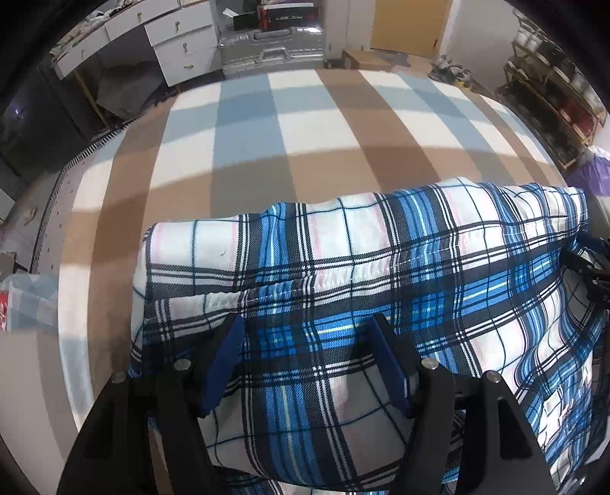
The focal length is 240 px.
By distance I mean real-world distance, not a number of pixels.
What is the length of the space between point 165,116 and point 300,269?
0.29 meters

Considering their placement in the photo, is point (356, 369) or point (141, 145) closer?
point (356, 369)

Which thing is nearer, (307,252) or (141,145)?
(307,252)

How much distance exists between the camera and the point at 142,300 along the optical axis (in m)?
0.11

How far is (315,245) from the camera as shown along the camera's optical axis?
4.77 inches

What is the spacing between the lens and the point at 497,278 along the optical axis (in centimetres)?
11.3

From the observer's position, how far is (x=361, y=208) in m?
0.13

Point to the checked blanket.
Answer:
(266, 133)

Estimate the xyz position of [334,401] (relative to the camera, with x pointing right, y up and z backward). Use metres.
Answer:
(0.015, -0.070, -0.100)

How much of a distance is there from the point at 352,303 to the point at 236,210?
0.11m

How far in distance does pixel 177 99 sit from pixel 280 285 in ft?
1.05

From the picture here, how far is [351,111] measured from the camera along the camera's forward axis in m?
0.22

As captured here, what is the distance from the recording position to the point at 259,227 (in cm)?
12.4

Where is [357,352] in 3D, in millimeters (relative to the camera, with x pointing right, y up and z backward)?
(27, -48, -111)

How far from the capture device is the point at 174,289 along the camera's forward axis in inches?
4.43

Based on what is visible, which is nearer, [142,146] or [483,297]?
[483,297]

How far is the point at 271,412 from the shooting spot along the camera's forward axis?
9.8cm

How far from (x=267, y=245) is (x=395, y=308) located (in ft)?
0.25
